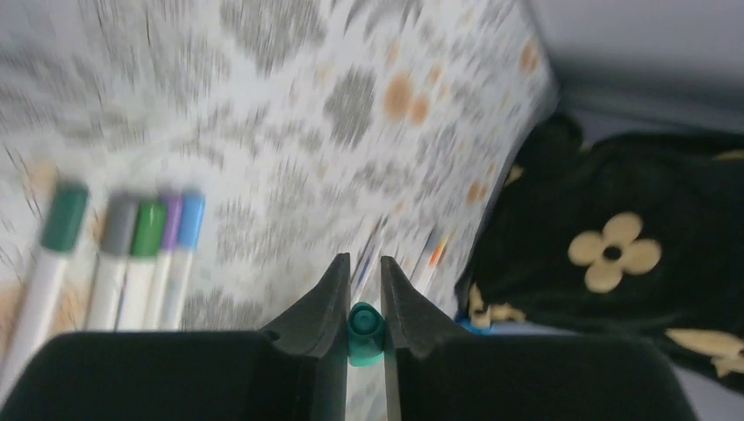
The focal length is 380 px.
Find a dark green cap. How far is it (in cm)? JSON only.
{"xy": [60, 232], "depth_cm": 16.8}
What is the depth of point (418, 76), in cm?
34.6
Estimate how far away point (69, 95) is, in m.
0.159
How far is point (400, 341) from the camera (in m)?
0.069
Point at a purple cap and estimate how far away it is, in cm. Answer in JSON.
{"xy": [171, 201], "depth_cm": 20.2}
